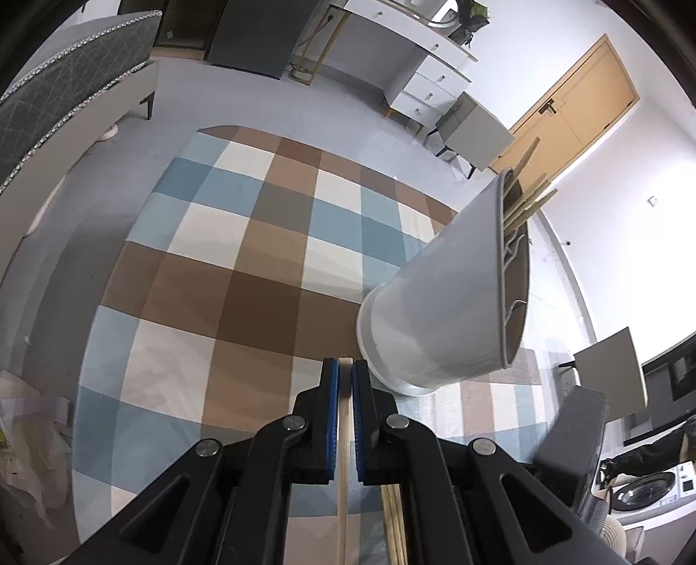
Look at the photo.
Of the pale wooden chopstick near x=343, y=480 and the white utensil holder near x=439, y=309, the lower depth value goes to the pale wooden chopstick.
The surface at x=204, y=351 and the pale wooden chopstick near x=343, y=480 sit about thirteen centimetres from each other.
In this photo, of the surface at x=545, y=140 and the surface at x=502, y=254, the more distant one is the surface at x=545, y=140.
